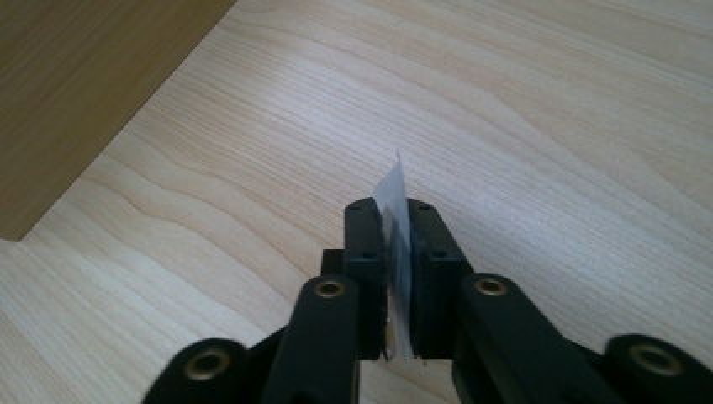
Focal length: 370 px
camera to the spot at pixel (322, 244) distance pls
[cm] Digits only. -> 15.1
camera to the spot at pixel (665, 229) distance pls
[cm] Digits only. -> 13.4
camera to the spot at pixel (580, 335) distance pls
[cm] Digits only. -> 12.6
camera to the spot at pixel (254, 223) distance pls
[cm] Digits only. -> 15.9
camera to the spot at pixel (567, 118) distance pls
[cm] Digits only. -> 15.4
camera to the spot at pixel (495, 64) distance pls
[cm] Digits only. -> 16.8
